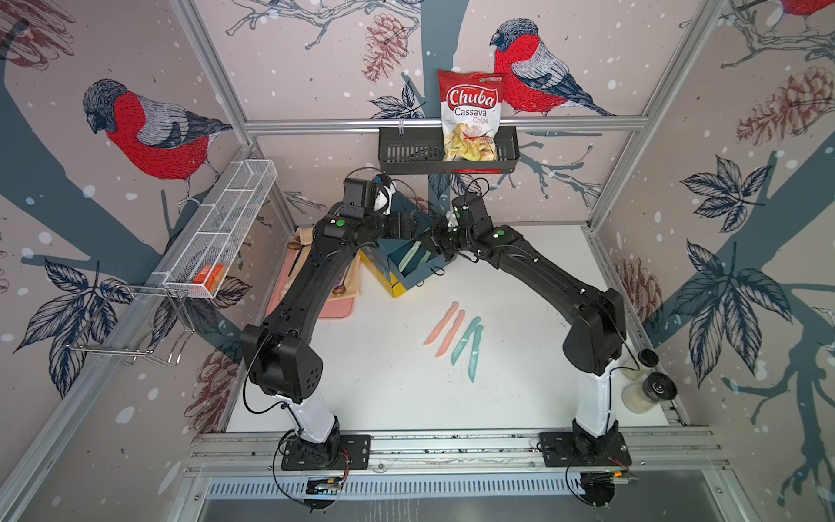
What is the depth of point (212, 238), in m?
0.77
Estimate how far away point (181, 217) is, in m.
0.74
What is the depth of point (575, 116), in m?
0.97
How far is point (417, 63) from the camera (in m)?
0.85
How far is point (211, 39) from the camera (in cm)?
78.3
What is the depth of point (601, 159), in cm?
110.0
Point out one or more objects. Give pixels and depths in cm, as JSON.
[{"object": "Chuba cassava chips bag", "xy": [471, 102], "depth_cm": 83.3}, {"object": "orange item in shelf", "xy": [212, 281], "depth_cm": 66.8}]
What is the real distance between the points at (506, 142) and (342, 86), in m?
0.50
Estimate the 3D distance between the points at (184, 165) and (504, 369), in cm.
96.2
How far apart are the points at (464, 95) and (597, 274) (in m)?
0.74
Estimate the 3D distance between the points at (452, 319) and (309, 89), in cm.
78.5
